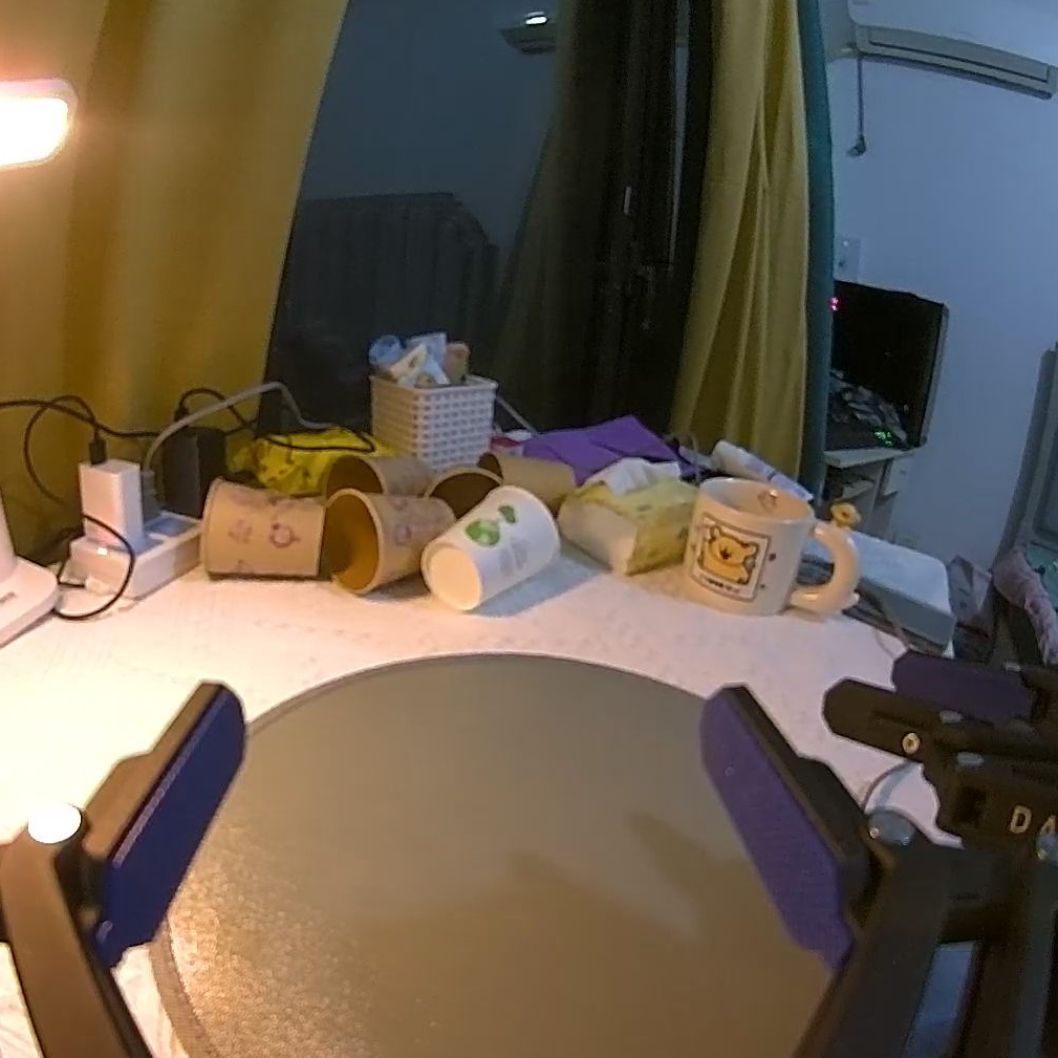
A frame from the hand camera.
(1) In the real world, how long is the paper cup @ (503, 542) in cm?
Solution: 10.1cm
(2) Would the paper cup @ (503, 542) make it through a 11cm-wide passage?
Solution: yes
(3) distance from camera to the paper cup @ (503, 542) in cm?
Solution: 43.3cm
